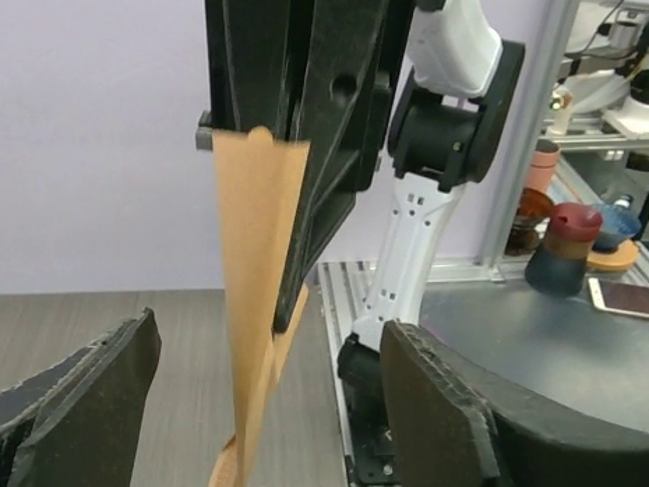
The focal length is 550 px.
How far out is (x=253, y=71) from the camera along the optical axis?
172 millimetres

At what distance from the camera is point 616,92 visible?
1344mm

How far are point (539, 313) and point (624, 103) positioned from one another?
2.432 ft

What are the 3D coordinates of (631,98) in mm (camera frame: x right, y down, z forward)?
(712, -337, 1341)

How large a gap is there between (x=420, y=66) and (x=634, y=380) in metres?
0.580

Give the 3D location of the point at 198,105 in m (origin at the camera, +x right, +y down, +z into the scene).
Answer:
(-0.174, -0.190, 0.750)

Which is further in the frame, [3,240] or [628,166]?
[628,166]

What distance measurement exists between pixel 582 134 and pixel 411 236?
3.240ft

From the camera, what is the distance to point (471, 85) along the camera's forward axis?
1.547 feet

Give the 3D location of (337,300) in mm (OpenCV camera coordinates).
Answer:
(19, 92, 885)

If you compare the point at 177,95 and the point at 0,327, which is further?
the point at 0,327

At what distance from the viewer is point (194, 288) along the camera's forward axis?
0.897 m

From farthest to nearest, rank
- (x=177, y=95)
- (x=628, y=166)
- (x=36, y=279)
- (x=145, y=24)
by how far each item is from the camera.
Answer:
(x=628, y=166) → (x=36, y=279) → (x=177, y=95) → (x=145, y=24)

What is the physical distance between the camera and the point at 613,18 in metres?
0.938

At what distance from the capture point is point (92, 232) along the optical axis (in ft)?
2.777

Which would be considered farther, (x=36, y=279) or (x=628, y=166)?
(x=628, y=166)

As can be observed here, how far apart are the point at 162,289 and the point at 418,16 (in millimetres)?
662

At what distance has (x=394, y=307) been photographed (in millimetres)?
579

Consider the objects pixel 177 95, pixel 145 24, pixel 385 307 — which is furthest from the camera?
pixel 177 95

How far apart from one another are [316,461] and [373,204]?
42.2 cm

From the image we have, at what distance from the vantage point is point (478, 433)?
0.081m

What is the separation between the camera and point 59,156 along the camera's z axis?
77.0 centimetres

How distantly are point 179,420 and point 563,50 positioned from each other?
69.7 cm
